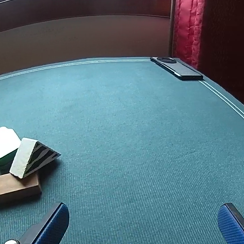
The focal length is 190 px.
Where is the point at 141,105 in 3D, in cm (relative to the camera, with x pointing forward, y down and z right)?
(32.8, -2.9, 3.3)

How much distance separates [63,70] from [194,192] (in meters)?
0.42

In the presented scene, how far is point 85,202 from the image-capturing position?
0.575ft

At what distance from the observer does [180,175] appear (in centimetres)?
20.6

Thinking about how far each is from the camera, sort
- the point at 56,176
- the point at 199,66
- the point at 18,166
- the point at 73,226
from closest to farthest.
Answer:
the point at 73,226 → the point at 18,166 → the point at 56,176 → the point at 199,66

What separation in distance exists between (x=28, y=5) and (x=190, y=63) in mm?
591

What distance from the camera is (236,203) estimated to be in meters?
0.17

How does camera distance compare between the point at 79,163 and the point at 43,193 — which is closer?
the point at 43,193

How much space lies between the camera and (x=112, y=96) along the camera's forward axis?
1.142 feet

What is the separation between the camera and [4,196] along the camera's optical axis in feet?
0.53

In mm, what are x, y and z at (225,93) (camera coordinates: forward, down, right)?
(406, -74, 239)

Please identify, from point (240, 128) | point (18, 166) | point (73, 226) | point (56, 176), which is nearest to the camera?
point (73, 226)

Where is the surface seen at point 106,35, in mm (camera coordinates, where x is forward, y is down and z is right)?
(665, -320, -63)

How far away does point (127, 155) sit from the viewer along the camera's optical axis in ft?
0.75

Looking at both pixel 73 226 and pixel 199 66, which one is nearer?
pixel 73 226

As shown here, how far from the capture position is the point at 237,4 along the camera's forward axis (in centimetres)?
42.9

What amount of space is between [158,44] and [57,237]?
0.76m

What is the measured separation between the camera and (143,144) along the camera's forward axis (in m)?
0.25

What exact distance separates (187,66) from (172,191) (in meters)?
0.43

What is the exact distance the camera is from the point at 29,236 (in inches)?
2.88

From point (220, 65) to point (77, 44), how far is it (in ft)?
1.60

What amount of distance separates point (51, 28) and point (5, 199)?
615 mm

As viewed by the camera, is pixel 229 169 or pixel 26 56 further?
pixel 26 56
